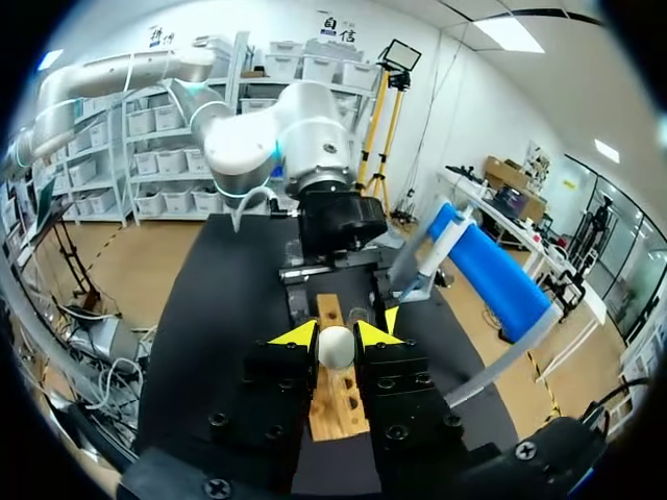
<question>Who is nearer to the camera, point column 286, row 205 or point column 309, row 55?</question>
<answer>point column 309, row 55</answer>
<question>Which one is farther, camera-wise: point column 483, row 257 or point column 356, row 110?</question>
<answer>point column 356, row 110</answer>
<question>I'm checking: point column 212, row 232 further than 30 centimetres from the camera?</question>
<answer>yes</answer>
